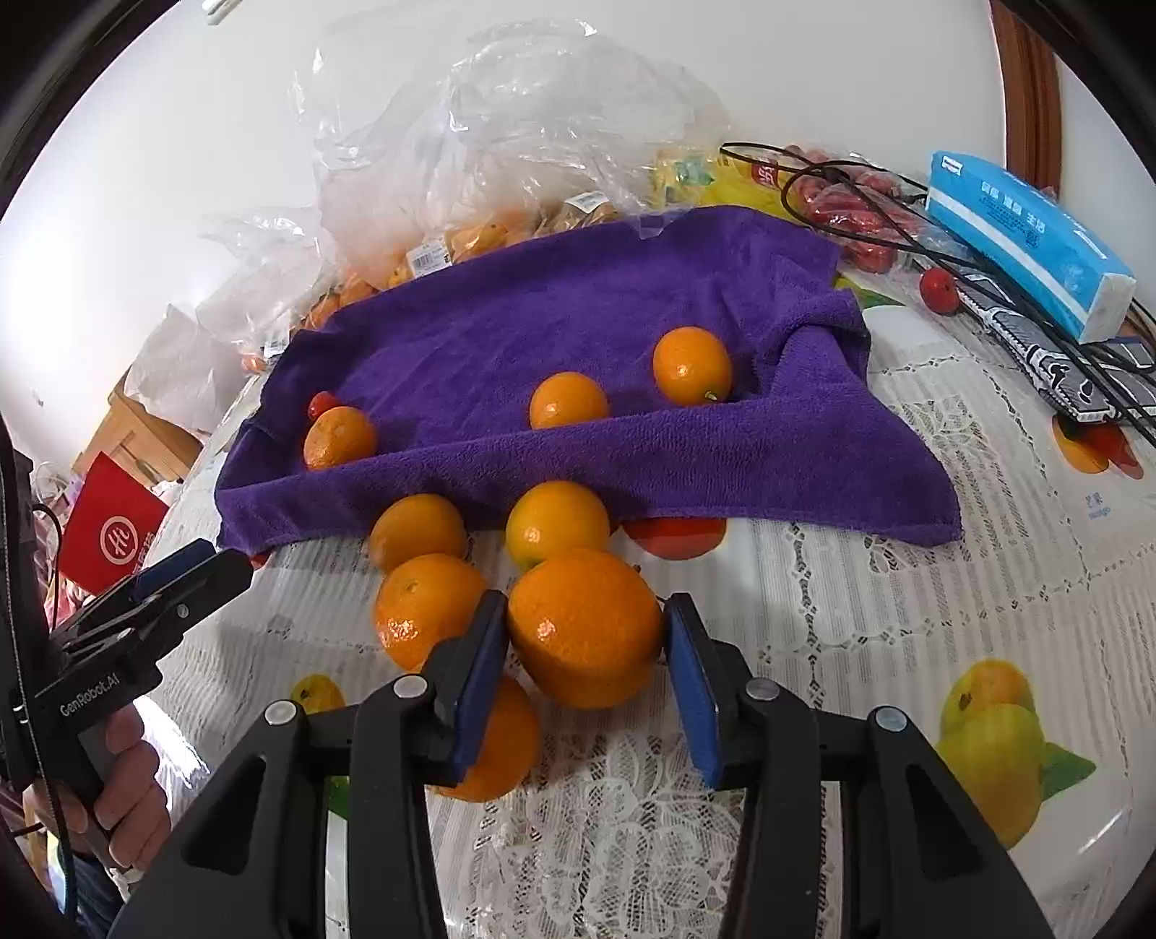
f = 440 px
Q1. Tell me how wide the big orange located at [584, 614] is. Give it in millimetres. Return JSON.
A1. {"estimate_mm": 37}

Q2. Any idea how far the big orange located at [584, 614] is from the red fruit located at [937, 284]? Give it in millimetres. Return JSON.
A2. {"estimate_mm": 260}

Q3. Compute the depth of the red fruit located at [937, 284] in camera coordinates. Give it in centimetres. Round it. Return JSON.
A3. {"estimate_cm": 17}

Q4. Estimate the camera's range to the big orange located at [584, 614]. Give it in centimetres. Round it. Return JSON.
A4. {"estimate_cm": 10}

